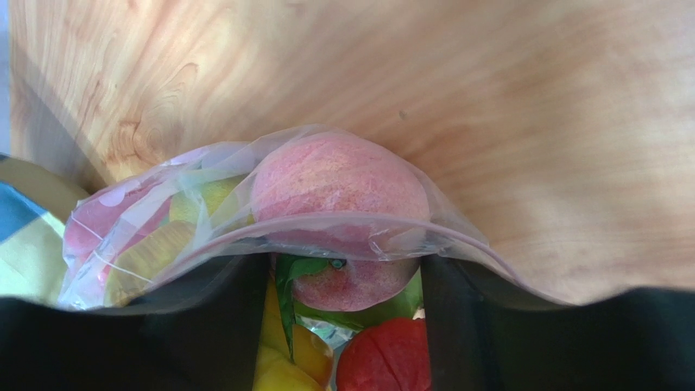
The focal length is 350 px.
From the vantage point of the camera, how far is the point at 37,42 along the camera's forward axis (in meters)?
0.295

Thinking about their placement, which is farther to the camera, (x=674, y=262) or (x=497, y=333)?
(x=674, y=262)

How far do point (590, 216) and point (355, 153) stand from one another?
0.096 meters

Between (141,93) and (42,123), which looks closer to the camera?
(141,93)

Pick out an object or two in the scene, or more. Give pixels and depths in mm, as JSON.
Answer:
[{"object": "green leaf", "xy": [284, 290], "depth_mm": 130}, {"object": "red fruit", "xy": [383, 358], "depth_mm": 141}, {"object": "pink peach", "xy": [339, 184], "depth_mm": 115}]

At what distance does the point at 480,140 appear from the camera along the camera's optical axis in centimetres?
14.2

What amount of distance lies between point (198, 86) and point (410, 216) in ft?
0.550

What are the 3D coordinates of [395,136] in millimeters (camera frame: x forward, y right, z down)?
(162, 24, -27)

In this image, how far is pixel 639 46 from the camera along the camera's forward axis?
0.102 metres

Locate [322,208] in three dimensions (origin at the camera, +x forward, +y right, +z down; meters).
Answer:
(0.113, -0.007, 0.005)

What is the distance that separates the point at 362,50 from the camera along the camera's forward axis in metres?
0.148

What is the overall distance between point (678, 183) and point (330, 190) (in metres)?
0.115

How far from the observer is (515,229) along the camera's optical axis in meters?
0.156

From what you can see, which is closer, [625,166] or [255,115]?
[625,166]

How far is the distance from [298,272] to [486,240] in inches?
3.64

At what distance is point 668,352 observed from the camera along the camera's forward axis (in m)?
0.036

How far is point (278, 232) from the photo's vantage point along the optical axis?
0.366ft

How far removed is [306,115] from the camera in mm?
183
